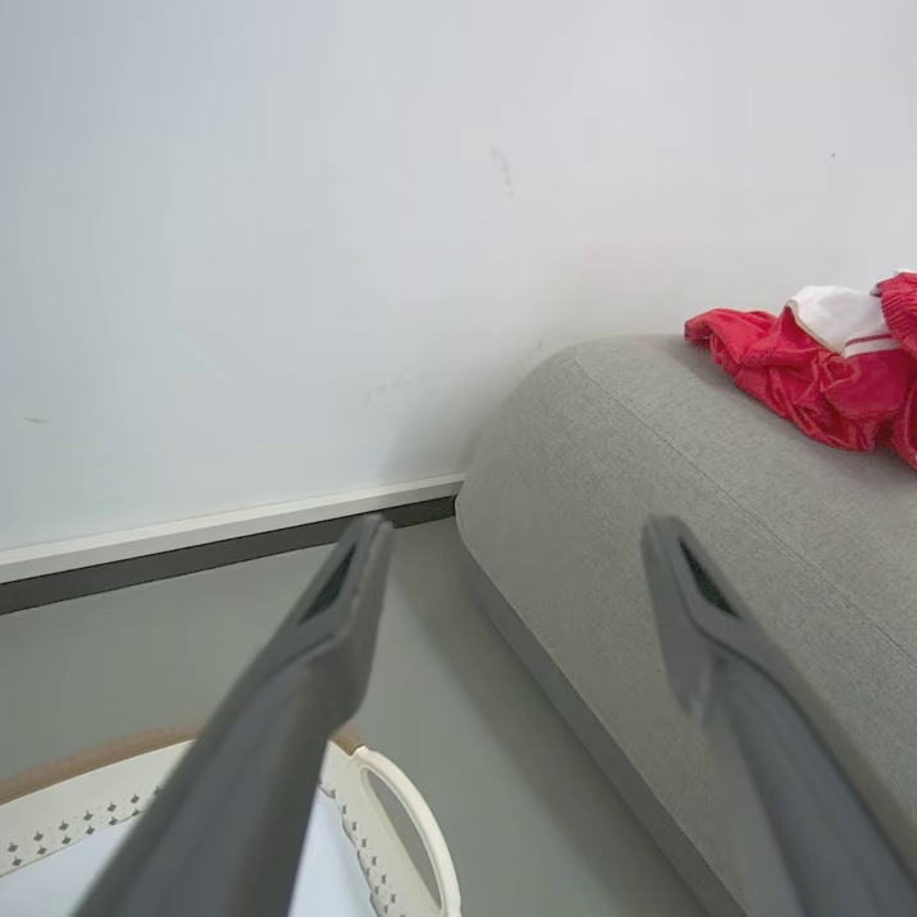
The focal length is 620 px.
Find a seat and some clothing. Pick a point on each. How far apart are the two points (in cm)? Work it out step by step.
Seat: at (895, 572), depth ~ 40.3 cm
Clothing: at (859, 375), depth ~ 45.7 cm
Gap across the image ~ 13.9 cm
Depth gap = 45.7 - 40.3 = 5.4 cm
Distance = sqrt(gap across the image**2 + depth gap**2) = sqrt(13.9**2 + 5.4**2) = 14.9 cm
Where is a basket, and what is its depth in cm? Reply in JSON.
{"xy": [68, 814], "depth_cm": 33.7}
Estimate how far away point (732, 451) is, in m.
0.471
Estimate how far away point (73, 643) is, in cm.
52.7
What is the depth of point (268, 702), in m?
0.072
